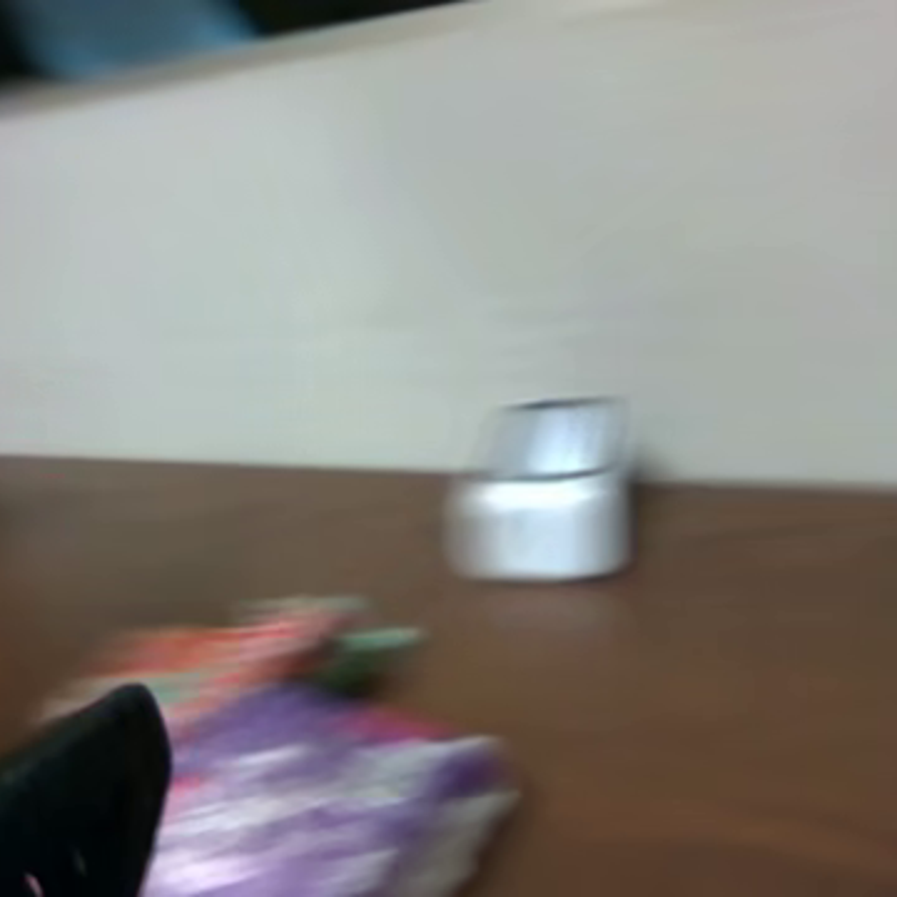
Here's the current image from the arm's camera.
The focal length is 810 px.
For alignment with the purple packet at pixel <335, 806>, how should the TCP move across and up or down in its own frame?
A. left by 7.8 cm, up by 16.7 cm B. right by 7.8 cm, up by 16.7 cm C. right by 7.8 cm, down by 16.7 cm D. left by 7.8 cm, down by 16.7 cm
D
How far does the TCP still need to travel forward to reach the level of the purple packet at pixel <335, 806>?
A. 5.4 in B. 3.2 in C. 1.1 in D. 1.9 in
A
